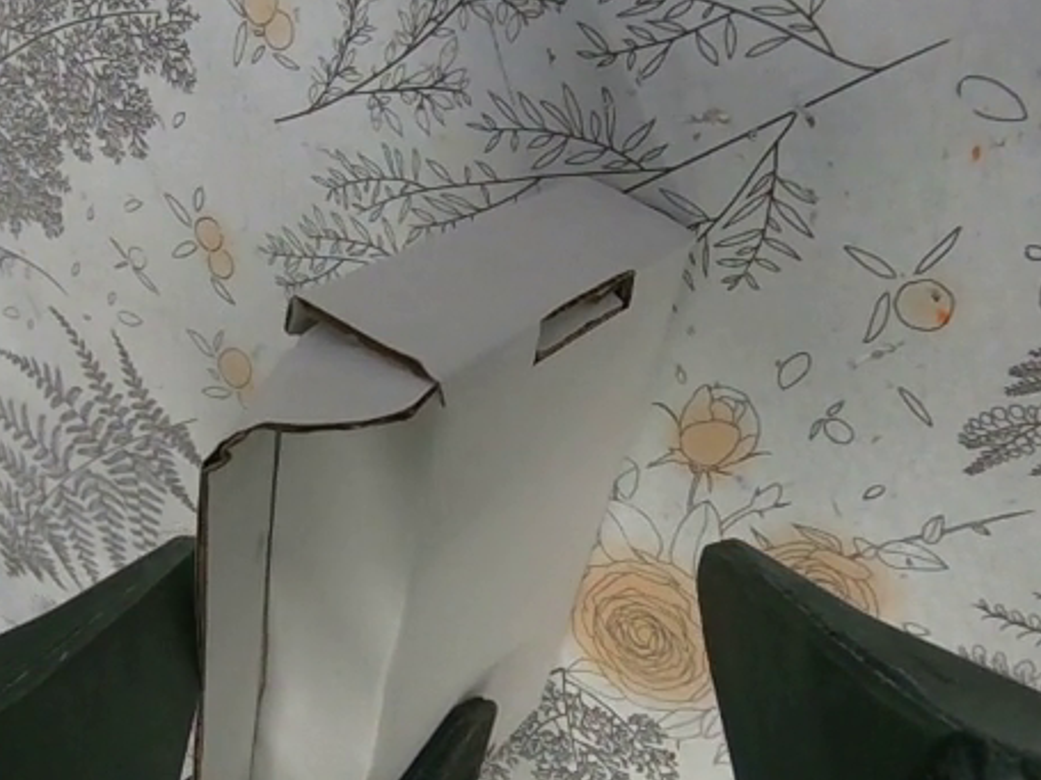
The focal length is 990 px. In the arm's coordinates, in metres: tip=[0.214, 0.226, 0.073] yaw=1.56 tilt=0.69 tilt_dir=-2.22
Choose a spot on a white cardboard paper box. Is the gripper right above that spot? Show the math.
White cardboard paper box: pixel (403, 495)
Going straight down, the gripper lands at: (485, 542)
Gap right in the picture ≈ -0.002 m
Gap up in the picture ≈ 0.017 m
Picture right, in the arm's axes = (cos(yaw), sin(yaw)) = (cos(1.56), sin(1.56)) = (0.011, 1.000)
Picture up, in the arm's axes = (-sin(yaw), cos(yaw)) = (-1.000, 0.011)
Move = gap right × picture right + gap up × picture up = -0.002 × (0.011, 1.000) + 0.017 × (-1.000, 0.011) = (-0.017, -0.002) m
Goal = tip + move = (0.214, 0.226) + (-0.017, -0.002) = (0.197, 0.224) m
Distance to move = √((-0.017)² + (-0.002)²) = 0.017 m
Lined up (within 0.02 m)? 0.017 < 0.02, so yes
